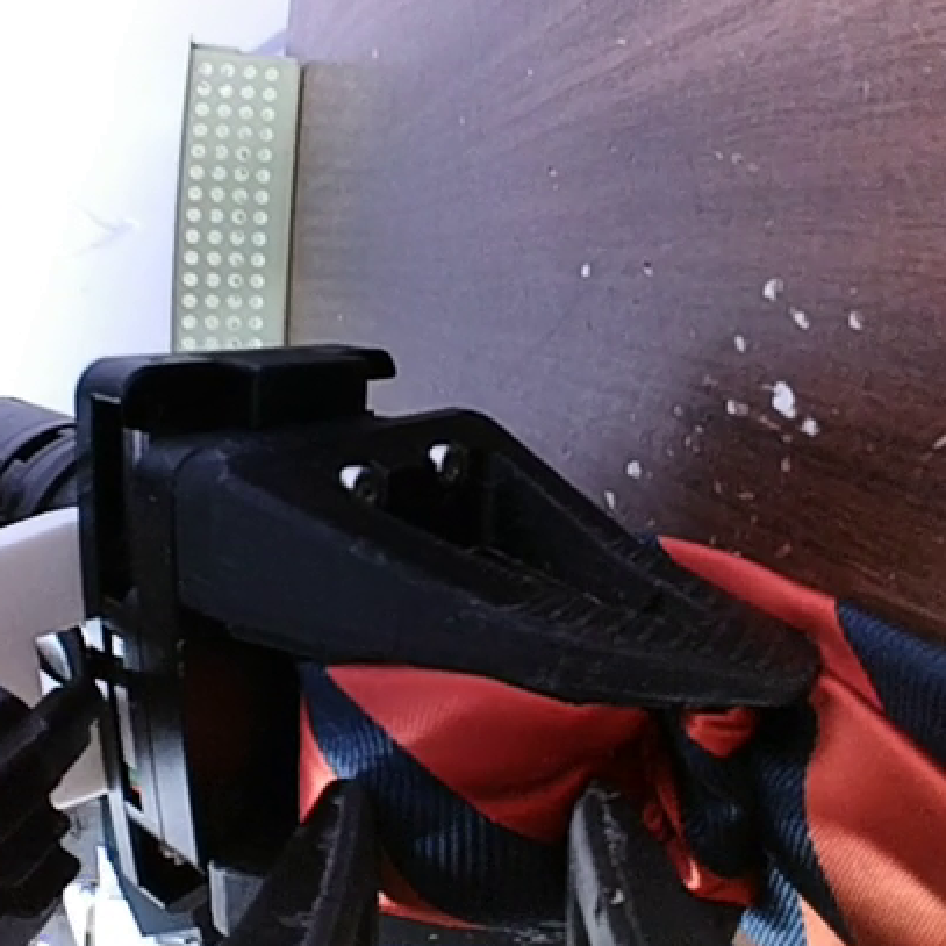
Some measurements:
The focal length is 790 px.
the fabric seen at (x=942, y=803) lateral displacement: 4.8cm to the right.
